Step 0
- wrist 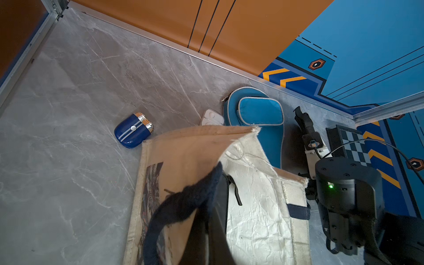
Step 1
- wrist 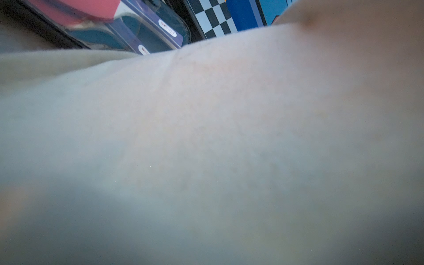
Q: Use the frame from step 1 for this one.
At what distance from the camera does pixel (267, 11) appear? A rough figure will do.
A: 46 centimetres
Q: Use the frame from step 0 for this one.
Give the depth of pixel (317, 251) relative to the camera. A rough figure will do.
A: 42 centimetres
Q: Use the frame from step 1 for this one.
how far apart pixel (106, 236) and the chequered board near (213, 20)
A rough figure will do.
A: 40 centimetres
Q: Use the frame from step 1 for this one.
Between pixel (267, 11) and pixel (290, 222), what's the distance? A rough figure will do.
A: 56 centimetres
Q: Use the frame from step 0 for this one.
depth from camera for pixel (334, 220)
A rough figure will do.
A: 24 centimetres
